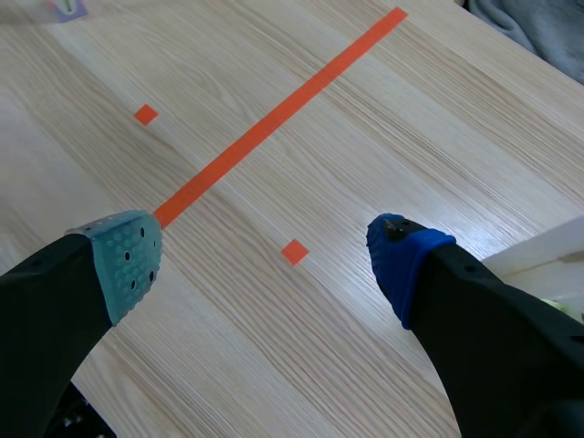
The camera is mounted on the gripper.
Prompt: Next: depth of the point at 184,380 minus depth of the point at 495,301. Measure in millimeters. Answer in JSON.
Response: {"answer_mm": 227}

Prompt: Not the pixel distance, the real one: how far is the point at 184,380 from the point at 495,301 in millimeters? Answer in JSON.
Response: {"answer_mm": 292}

Prompt: How far into the scene is the point at 538,203, counting from the camera in millimeters? Answer in JSON.
Response: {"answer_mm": 376}

Prompt: Find the distance between the point at 227,421 and the camera. Measure in millimeters. Answer in JSON.
Response: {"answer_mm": 293}

